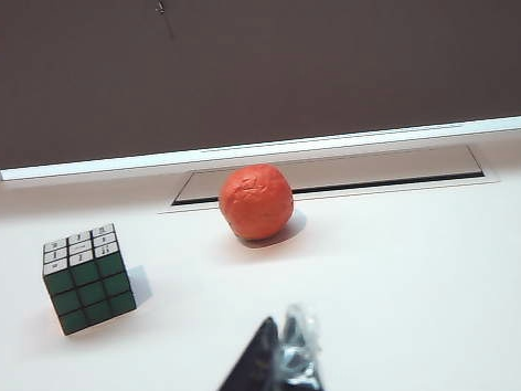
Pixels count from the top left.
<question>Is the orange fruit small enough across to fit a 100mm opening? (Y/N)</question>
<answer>Y</answer>
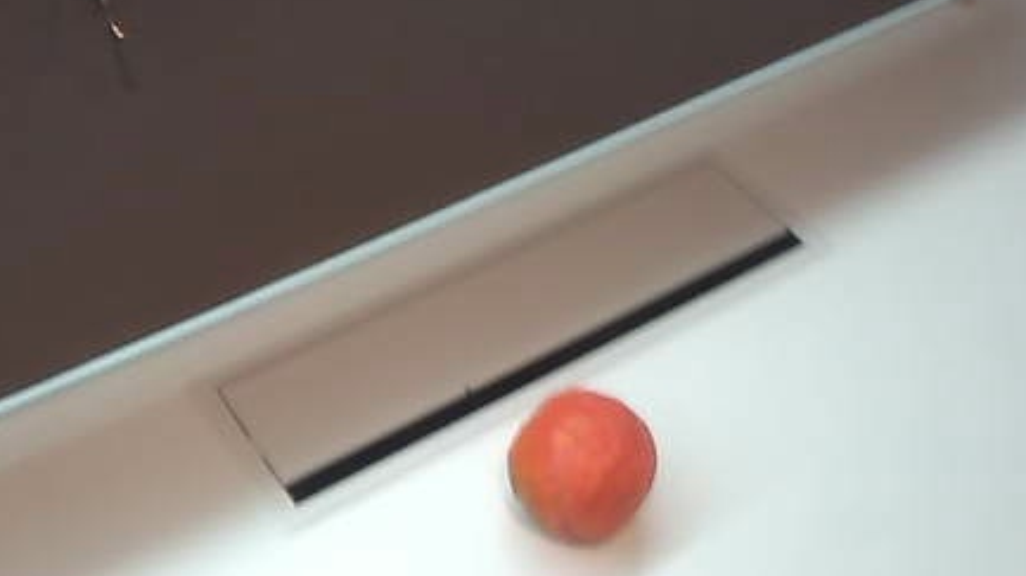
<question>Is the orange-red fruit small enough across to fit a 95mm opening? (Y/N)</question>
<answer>Y</answer>
